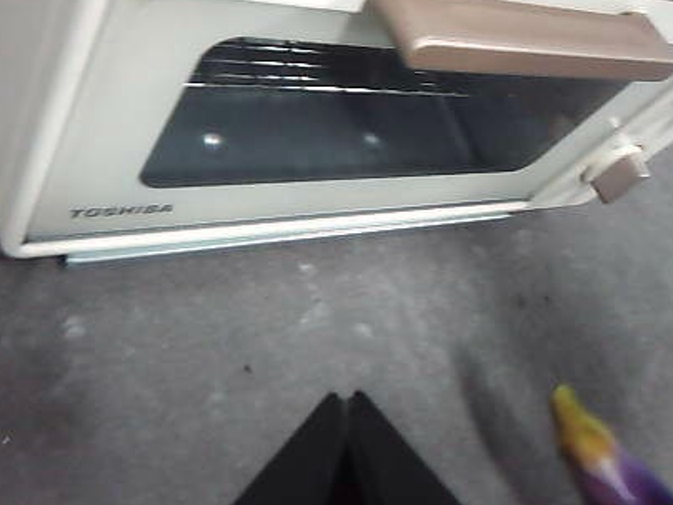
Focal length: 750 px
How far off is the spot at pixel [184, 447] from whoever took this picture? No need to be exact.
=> around 13 inches
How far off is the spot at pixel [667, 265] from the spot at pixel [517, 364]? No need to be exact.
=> around 8 inches
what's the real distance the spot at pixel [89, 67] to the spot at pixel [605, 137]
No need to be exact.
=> around 12 inches
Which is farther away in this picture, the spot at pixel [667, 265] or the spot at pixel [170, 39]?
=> the spot at pixel [667, 265]
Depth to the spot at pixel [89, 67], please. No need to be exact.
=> around 9 inches
